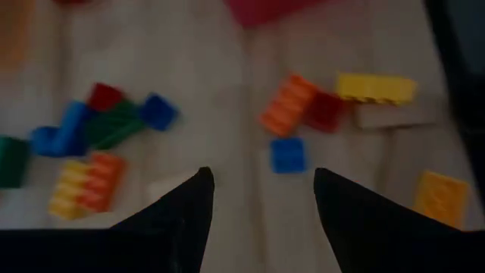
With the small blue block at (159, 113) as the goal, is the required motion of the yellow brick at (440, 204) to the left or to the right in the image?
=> left
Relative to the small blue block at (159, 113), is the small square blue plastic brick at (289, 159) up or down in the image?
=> down
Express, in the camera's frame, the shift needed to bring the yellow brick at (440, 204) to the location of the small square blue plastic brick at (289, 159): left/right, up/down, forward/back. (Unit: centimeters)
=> left 12.4 / up 3.6 / forward 3.2
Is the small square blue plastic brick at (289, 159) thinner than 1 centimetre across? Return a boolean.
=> false
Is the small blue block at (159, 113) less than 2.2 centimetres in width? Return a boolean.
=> false
